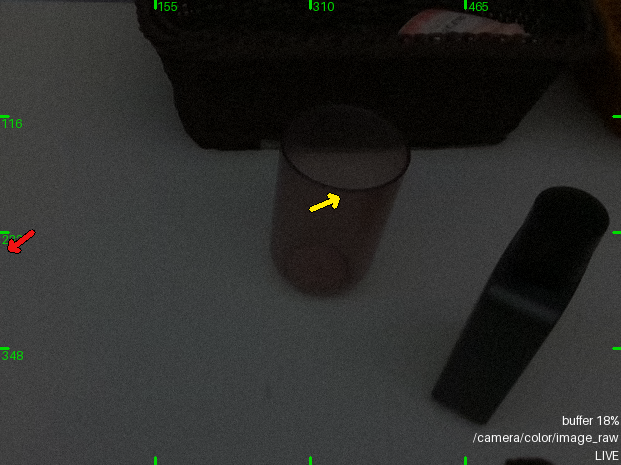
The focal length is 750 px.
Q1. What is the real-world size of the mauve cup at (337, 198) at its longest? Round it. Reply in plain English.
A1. Approximately 11 centimeters.

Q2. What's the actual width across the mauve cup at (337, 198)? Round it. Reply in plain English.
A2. Close to 6 centimeters.

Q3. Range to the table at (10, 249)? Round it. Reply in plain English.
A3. Roughly 47 centimeters from the viewpoint.

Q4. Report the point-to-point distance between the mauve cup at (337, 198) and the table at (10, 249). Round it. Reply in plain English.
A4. Roughly 21 centimeters.

